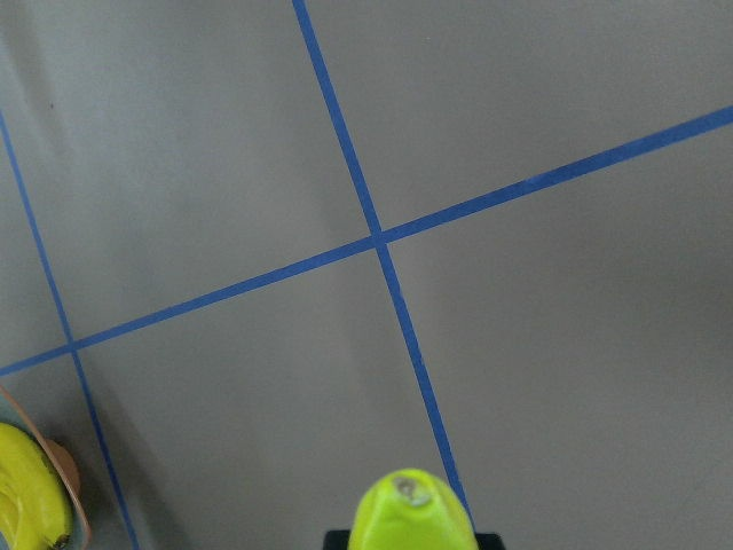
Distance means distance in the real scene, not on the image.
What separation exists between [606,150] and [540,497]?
0.831 ft

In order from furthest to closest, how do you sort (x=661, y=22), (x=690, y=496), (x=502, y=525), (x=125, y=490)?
(x=125, y=490)
(x=502, y=525)
(x=690, y=496)
(x=661, y=22)

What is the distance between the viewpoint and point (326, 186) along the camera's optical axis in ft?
1.421

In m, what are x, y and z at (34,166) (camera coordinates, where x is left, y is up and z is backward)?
(0.365, 0.117, -0.579)

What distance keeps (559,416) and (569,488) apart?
0.178 ft

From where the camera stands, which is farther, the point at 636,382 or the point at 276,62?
the point at 276,62

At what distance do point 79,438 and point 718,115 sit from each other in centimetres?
68.1

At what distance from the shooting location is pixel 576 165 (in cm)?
35.3

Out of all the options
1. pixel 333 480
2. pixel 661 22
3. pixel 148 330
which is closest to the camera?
pixel 661 22

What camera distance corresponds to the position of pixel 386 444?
0.442 m

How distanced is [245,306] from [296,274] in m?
0.064

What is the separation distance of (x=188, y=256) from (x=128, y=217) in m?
0.084

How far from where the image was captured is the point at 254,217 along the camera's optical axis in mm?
467

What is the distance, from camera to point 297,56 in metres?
0.429

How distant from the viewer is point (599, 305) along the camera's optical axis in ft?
1.175

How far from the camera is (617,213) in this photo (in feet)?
1.136

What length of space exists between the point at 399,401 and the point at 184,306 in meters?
0.232

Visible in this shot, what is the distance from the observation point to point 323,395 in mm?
462

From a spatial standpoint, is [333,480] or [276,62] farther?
[333,480]

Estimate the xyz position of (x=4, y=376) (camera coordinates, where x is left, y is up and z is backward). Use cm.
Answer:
(45.2, -12.9, -65.6)

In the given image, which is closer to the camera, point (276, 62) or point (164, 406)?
point (276, 62)

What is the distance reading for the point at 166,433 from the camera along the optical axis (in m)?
0.549

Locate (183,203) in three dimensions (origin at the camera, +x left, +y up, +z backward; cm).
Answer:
(17.3, 6.6, -49.8)
